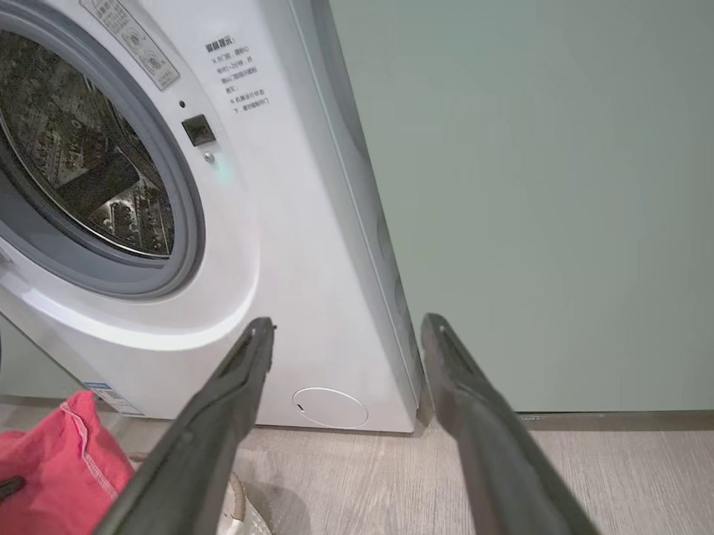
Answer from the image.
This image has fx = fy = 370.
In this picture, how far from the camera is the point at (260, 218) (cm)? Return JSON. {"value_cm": 32.2}
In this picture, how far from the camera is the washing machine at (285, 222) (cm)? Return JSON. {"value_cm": 32.0}
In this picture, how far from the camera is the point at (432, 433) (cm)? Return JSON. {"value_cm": 54.4}
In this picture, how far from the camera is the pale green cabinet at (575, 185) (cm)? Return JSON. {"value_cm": 26.2}
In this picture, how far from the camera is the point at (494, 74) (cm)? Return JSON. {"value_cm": 22.6}
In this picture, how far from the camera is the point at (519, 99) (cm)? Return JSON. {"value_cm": 23.3}
